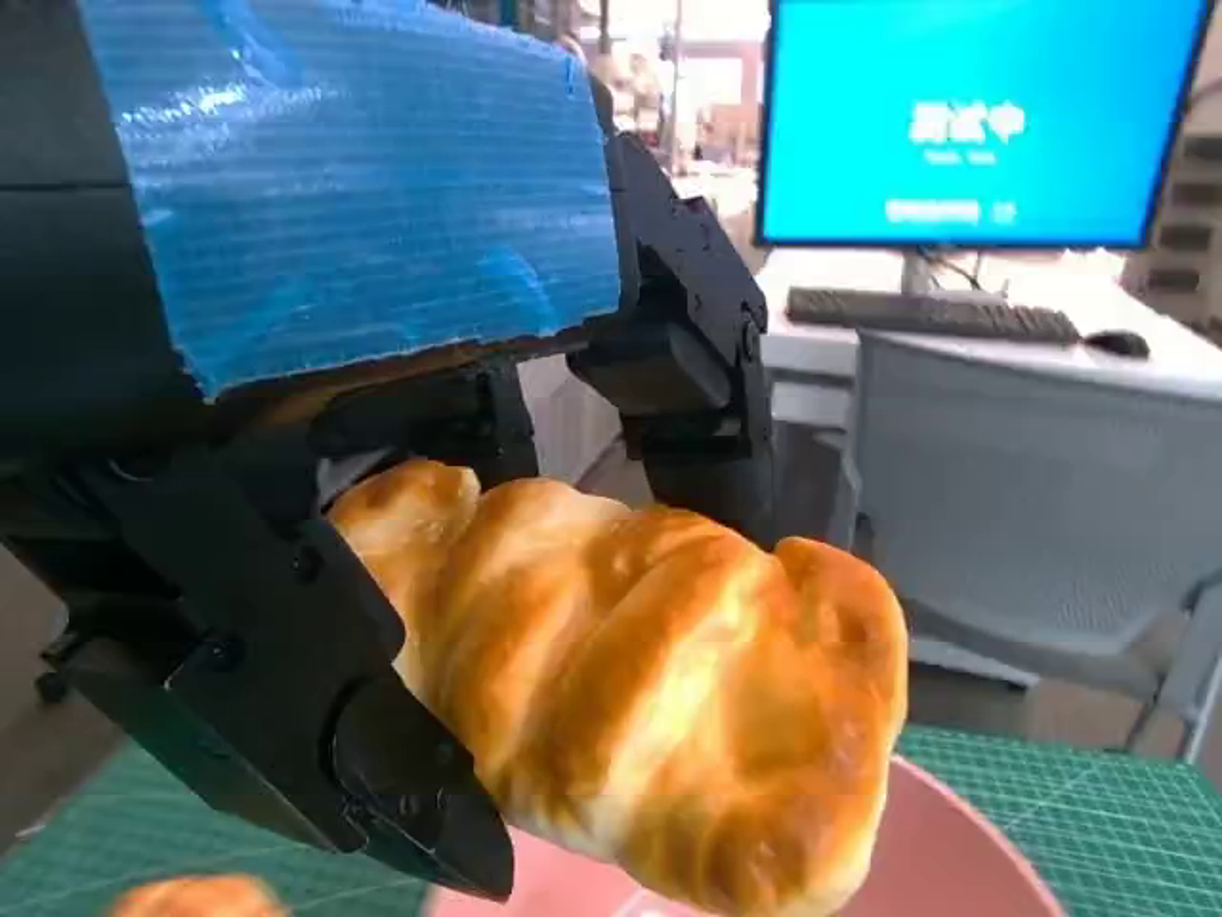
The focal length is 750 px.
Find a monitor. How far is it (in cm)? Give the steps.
Position in the image: (930, 123)
Edges: (764, 124), (1177, 124)
Size in the image = 1177 - 764 = 413 px
Actual size ~ 54.2 cm
Distance from the camera = focal length * actual size / size in the image = 750 * 54.2 / 413 = 98.4 cm
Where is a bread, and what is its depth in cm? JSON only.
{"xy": [214, 889], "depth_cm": 27.8}
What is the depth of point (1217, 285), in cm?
352.9
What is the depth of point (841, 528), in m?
1.04
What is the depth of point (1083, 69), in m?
0.96
